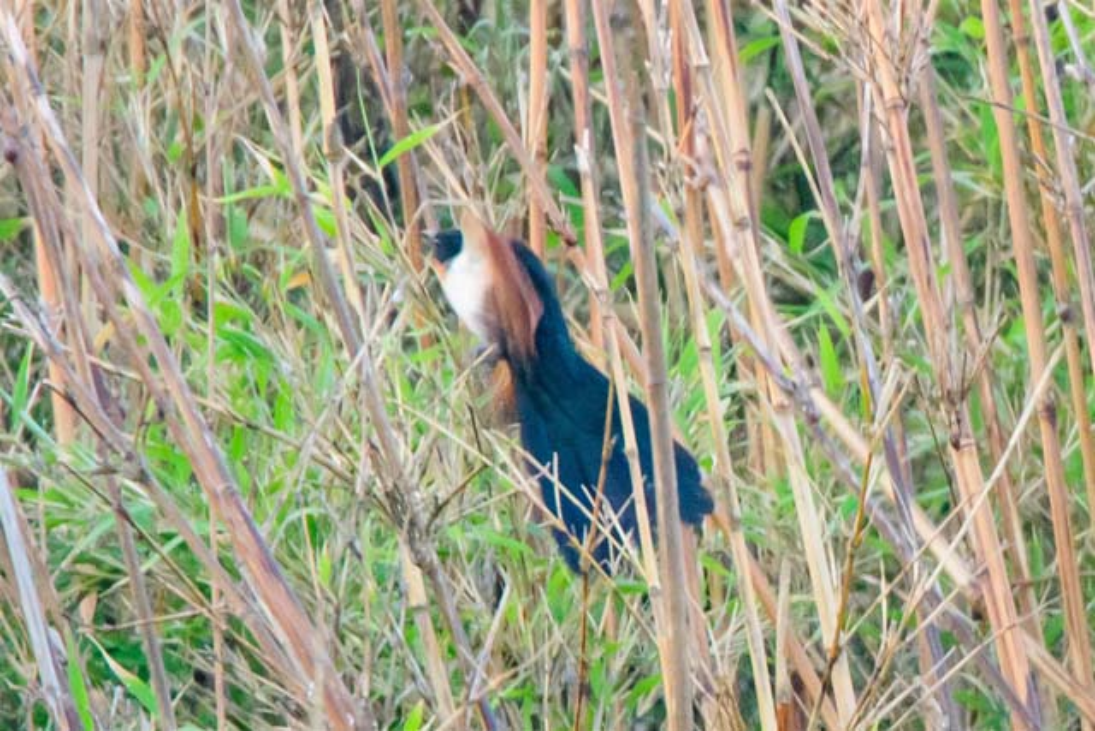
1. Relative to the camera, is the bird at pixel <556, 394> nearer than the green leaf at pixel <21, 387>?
yes
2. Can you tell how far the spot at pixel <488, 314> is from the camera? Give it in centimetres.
Somewhere near 157.6 cm.
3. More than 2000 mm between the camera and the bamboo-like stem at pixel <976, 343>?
no
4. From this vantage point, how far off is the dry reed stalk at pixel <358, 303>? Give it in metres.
That's 1.475 m.
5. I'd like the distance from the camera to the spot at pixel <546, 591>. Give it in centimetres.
The spot at pixel <546, 591> sits about 179.0 cm away.
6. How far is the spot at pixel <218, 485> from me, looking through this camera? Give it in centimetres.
Its depth is about 134.3 cm.
